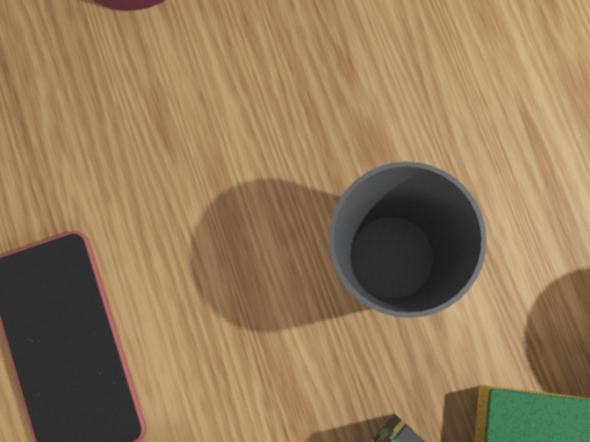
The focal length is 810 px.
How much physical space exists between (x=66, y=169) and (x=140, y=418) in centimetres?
18.4

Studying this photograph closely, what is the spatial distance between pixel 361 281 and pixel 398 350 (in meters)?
0.053

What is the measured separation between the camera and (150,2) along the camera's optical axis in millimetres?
590

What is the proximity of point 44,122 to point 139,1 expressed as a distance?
111 millimetres

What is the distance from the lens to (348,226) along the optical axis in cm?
51.5

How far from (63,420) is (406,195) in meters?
0.275

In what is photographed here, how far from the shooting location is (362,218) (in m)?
0.542

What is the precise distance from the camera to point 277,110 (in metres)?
0.587

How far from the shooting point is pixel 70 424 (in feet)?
1.809

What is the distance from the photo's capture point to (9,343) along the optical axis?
561mm

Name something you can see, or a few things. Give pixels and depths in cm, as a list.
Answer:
- cup [407,239]: 56.6 cm
- phone [65,343]: 55.9 cm

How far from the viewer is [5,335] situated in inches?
22.11

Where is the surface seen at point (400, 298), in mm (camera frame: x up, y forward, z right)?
(-53, 551, 72)

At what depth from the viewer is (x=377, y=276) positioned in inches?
22.17

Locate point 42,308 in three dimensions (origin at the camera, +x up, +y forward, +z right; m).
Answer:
(-0.060, 0.563, -0.174)
